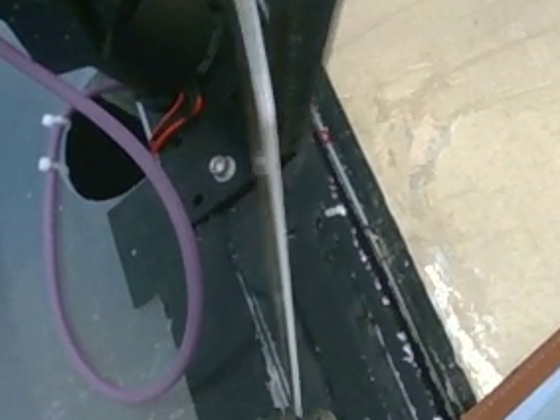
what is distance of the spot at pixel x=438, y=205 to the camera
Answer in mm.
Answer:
Roughly 367 millimeters
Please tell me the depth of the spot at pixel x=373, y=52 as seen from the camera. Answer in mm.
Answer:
Roughly 415 millimeters
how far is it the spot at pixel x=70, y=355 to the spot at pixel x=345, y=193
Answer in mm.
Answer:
Roughly 178 millimeters
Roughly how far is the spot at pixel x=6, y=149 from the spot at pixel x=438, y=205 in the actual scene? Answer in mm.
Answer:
Roughly 314 millimeters
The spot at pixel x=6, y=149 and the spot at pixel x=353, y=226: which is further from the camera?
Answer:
The spot at pixel x=6, y=149
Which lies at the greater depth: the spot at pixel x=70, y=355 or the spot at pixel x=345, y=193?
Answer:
The spot at pixel x=70, y=355
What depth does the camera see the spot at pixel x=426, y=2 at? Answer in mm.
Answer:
Roughly 405 millimeters
